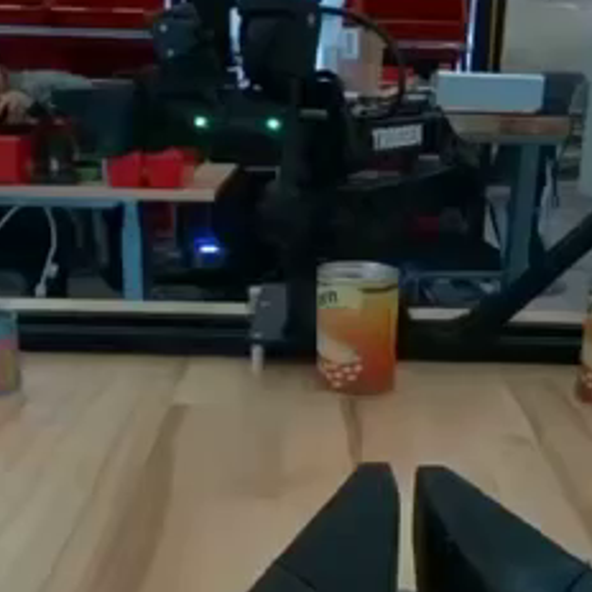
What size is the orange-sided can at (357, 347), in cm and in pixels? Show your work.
Real span ≈ 10.6 cm
Opposite edges: (357, 264), (357, 394)
Span in the image = 394 - 264 = 130 px
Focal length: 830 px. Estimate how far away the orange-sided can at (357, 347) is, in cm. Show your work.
Depth = focal length × real span / span in the image = 830 × 10.6 / 130 = 67.7 cm
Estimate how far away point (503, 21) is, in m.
4.371
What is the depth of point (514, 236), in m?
2.586
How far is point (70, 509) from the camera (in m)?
0.491
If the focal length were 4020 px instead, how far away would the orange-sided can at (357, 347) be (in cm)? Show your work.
Depth = focal length × real span / span in the image = 4020 × 10.6 / 130 = 327.8 cm
